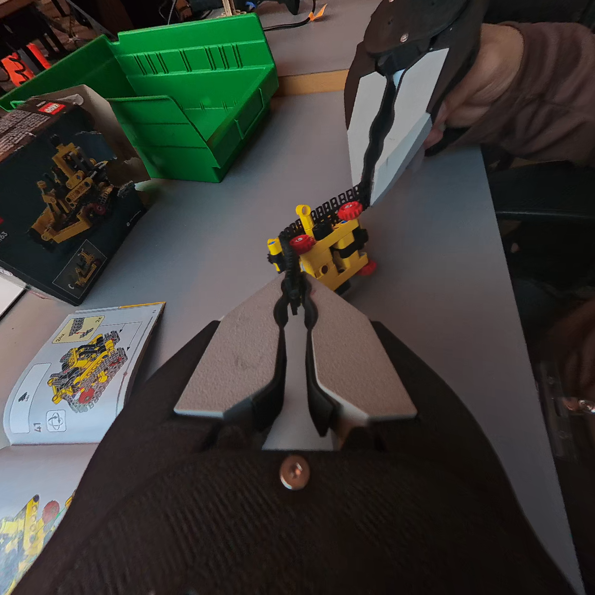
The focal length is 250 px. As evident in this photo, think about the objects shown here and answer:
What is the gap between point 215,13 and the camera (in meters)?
0.646

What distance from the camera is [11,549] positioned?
0.151 meters

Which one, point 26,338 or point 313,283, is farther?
point 26,338

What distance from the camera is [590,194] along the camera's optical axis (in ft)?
0.908

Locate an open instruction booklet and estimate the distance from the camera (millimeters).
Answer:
[80,370], 204 millimeters

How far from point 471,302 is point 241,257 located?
209 millimetres

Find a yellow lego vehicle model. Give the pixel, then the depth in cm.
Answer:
(331,254), 18.9 cm

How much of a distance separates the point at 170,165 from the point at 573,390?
1.540 ft

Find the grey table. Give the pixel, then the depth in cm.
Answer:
[225, 225], 28.5 cm

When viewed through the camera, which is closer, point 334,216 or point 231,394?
point 231,394

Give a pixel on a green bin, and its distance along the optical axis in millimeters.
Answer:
(193,96), 427 millimeters

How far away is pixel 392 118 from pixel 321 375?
22.0cm

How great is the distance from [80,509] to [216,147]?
1.046ft

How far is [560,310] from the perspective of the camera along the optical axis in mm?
299

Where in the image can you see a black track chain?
(328,209)

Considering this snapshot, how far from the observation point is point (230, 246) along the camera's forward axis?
26.7 cm

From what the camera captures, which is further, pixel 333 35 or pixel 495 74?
pixel 333 35

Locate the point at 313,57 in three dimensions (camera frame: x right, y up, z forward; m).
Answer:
(0.027, 0.396, 0.411)

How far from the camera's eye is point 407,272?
0.218 m

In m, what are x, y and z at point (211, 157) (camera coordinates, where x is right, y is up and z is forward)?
(-0.098, 0.160, 0.285)

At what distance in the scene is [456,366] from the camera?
0.575 feet

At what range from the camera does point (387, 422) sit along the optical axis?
0.206ft
